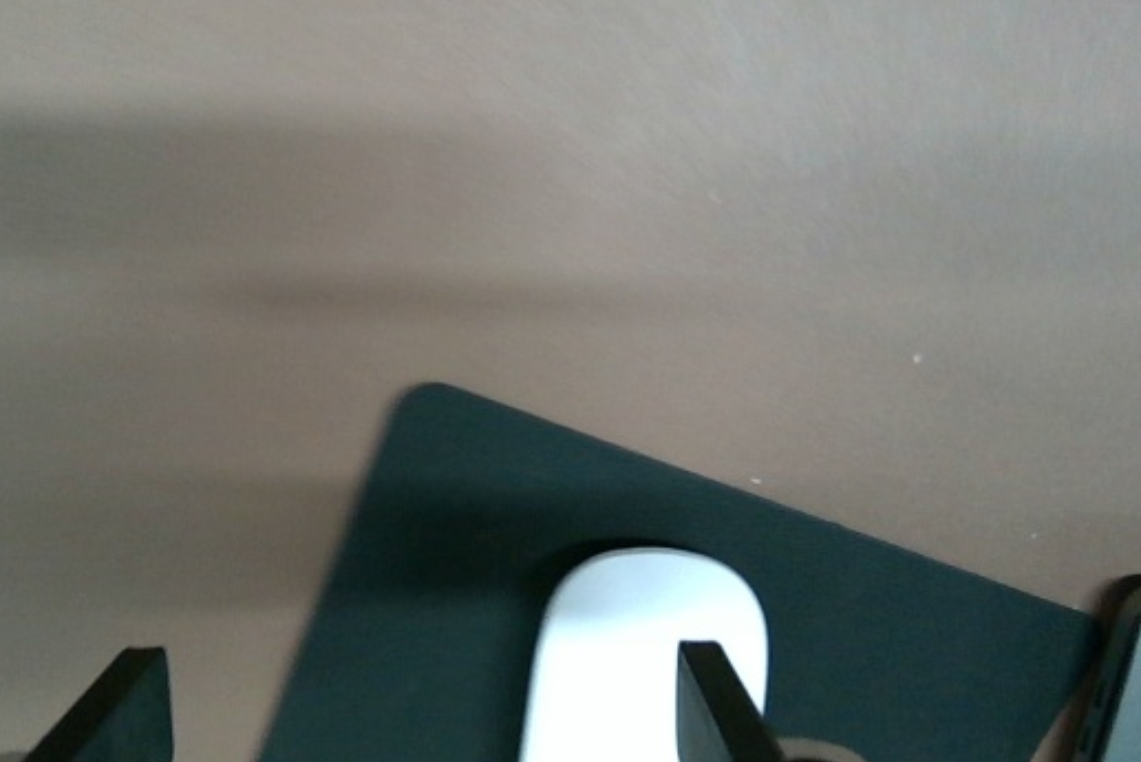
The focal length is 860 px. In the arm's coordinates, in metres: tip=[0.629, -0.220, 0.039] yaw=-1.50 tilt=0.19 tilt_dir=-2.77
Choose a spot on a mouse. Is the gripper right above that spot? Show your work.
Mouse: pixel (632, 670)
Spot straight below the gripper: (427, 526)
Error right in the picture ≈ 0.050 m
Error up in the picture ≈ -0.035 m
Picture right, in the arm's axes = (cos(yaw), sin(yaw)) = (cos(-1.50), sin(-1.50)) = (0.071, -0.997)
Picture up, in the arm's axes = (-sin(yaw), cos(yaw)) = (0.997, 0.071)
Move = error right × picture right + error up × picture up = 0.050 × (0.071, -0.997) + (-0.035) × (0.997, 0.071) = (-0.031, -0.052) m
Goal = tip + move = (0.629, -0.220) + (-0.031, -0.052) = (0.598, -0.272) m
Distance to move = √((-0.031)² + (-0.052)²) = 0.061 m
Lined up (within 0.02 m)? 0.061 ≥ 0.02, so no
